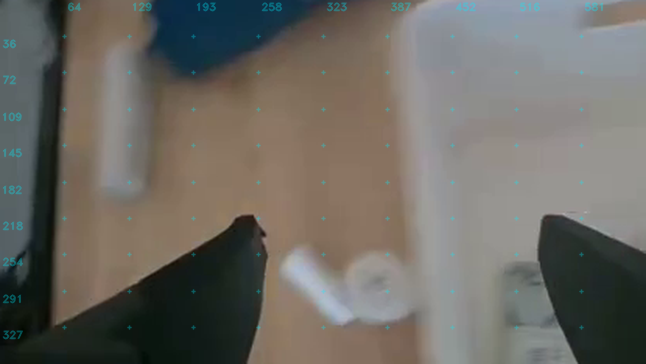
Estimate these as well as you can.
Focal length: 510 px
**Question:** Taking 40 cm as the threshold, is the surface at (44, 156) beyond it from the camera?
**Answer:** yes

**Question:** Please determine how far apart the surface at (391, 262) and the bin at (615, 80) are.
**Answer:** ~23.0 cm

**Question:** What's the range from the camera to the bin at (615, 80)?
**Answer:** Approximately 37.4 cm.

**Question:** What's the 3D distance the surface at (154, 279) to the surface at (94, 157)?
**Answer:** It's about 56.2 cm.

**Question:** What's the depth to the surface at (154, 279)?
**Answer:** It's roughly 7.4 cm from the lens.

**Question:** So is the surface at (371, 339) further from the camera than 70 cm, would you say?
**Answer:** no

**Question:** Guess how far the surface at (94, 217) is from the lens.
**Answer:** It's roughly 56.2 cm from the lens.

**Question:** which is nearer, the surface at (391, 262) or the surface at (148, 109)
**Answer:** The surface at (391, 262) sits closer.

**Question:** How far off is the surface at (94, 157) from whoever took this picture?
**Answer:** The depth is 58.4 cm.

